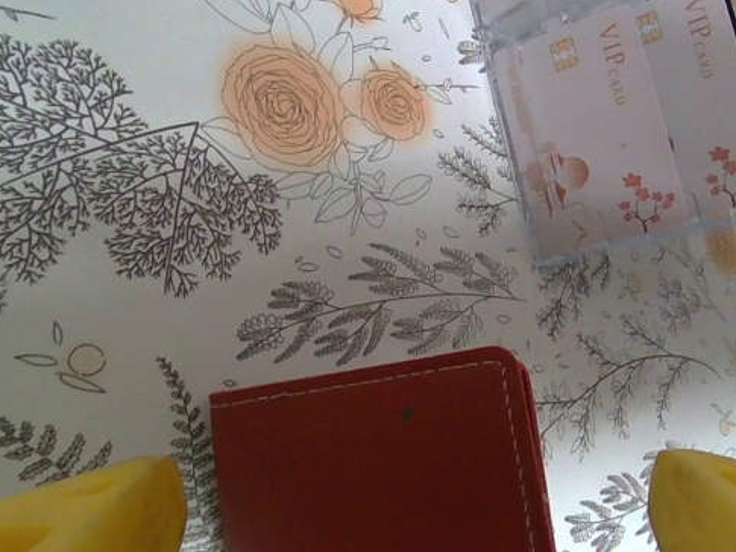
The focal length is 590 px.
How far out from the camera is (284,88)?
0.18 m

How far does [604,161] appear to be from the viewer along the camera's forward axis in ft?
0.70

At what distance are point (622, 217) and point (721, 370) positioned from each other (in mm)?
132

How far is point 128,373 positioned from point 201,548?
4.4 cm

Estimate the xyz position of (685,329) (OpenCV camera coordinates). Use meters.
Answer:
(0.153, 0.026, 0.274)

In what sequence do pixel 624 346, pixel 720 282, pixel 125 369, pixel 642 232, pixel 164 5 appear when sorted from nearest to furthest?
pixel 125 369, pixel 164 5, pixel 642 232, pixel 624 346, pixel 720 282

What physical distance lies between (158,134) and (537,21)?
15.2 centimetres

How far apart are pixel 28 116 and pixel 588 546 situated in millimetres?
219

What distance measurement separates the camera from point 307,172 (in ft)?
0.59

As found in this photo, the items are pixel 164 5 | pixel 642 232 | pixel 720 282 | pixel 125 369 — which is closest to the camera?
pixel 125 369

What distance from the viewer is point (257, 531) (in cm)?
13.5

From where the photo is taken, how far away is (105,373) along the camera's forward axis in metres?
0.14

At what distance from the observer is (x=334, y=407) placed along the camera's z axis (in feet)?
0.42

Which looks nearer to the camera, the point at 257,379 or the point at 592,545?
the point at 257,379

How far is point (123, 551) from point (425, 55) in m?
0.19

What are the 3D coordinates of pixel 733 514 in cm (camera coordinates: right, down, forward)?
(4.4, 2.9, 6.8)

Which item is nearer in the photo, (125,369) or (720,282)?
(125,369)

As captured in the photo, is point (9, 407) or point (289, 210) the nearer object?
point (9, 407)

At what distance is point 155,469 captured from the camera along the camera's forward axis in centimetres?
8.5

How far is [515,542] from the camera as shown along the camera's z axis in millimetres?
113

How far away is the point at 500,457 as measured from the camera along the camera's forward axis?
11.5 centimetres

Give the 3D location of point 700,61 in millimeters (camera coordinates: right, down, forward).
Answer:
(123, -80, 208)

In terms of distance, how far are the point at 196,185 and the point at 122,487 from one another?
97 millimetres
